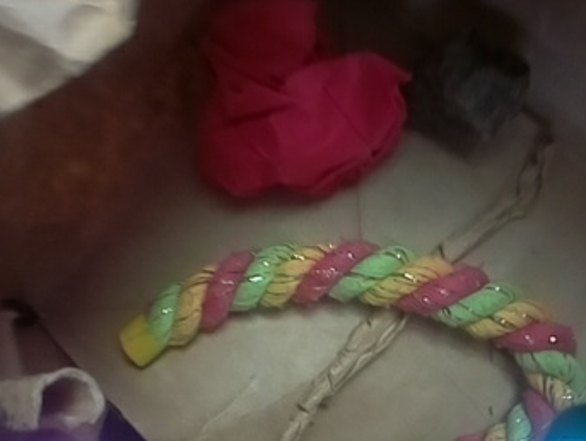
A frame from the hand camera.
[request] need distance the spot at pixel (583, 152) to the spot at pixel (296, 317)
Report lengths in mm. No need to be exact. Tell me briefly.
[reply] Best guess: 107 mm.
[request] need distance the spot at pixel (269, 376) to the spot at pixel (477, 245)
Report lengths in mm. No need to be exact. Tell me briefly.
[reply] Best guess: 78 mm.
[request] need distance the spot at pixel (427, 240) to the spot at pixel (480, 423)
Report lengths in mm. No need to be exact. Tell me briefly.
[reply] Best guess: 60 mm.
[request] What's the distance from my viewpoint to the spot at pixel (296, 317), in mm? No need to be exact. Tell me briefly.
[reply] The camera is 176 mm from the spot at pixel (296, 317).
